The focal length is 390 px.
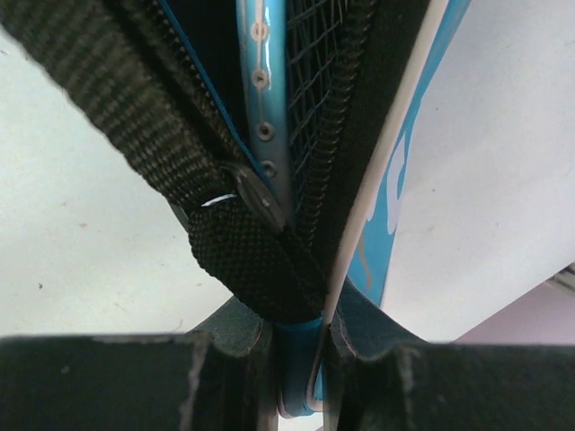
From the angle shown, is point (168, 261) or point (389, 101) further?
point (168, 261)

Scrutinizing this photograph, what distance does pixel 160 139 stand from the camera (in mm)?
61

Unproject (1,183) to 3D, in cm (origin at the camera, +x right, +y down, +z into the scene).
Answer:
(-15.0, -1.7, 20.9)

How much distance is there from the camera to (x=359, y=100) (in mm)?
69

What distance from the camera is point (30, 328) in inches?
9.65

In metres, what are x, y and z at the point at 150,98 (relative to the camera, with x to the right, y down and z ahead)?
(-0.020, -0.017, 0.057)

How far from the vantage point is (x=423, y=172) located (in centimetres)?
32.1

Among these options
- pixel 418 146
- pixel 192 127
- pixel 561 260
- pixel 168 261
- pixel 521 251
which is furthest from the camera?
pixel 561 260

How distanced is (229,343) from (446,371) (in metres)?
0.046

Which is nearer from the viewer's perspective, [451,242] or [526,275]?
[451,242]

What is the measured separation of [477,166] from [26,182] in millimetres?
341

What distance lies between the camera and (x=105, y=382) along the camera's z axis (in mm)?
32

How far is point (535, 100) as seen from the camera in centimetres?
33.9

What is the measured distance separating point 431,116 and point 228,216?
275 millimetres

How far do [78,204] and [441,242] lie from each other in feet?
0.994

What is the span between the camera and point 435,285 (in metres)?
0.387

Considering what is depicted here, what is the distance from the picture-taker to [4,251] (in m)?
0.223
